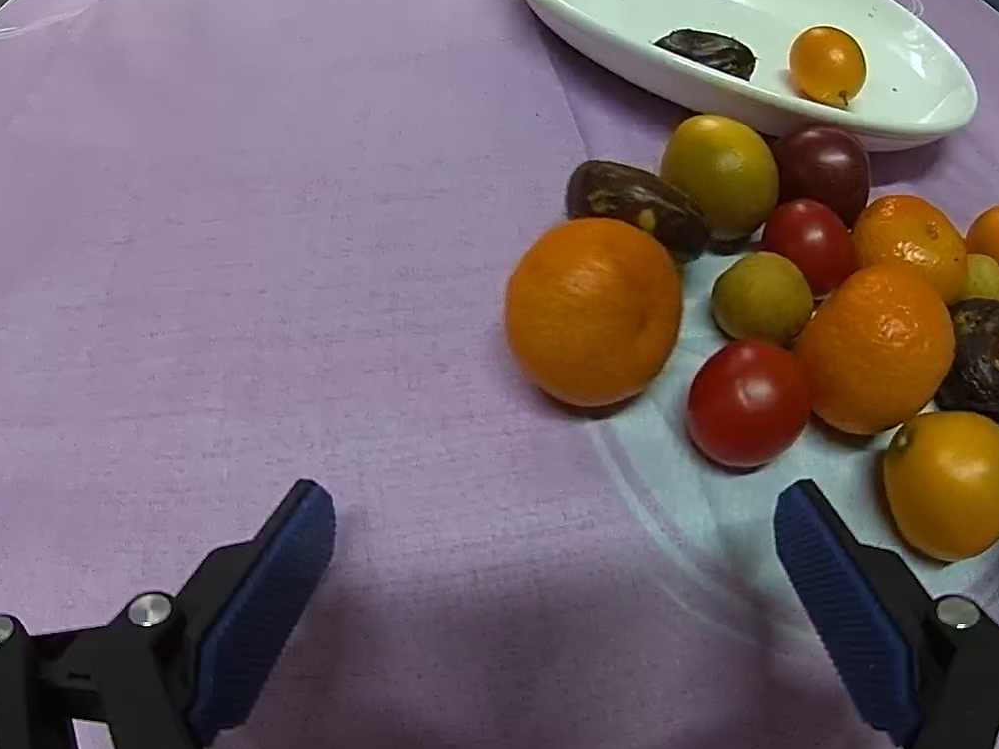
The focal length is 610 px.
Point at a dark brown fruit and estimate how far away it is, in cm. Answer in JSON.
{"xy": [615, 190], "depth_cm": 15.8}
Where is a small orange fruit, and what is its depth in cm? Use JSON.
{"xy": [593, 308], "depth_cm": 12.6}
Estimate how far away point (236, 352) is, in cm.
14.8
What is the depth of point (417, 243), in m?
0.178
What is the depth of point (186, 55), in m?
0.234
